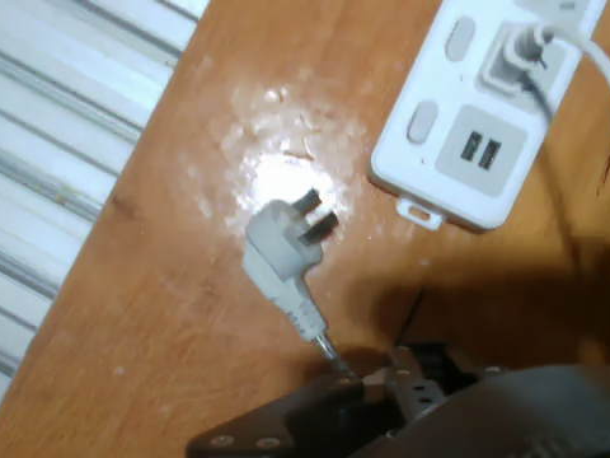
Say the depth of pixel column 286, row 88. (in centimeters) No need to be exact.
32 cm
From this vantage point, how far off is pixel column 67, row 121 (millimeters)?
330 mm
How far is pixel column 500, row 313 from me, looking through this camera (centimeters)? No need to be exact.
32 cm
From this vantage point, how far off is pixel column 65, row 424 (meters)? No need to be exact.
0.33 m
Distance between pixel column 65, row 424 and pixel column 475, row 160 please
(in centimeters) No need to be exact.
27 cm
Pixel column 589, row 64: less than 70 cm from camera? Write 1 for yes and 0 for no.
1
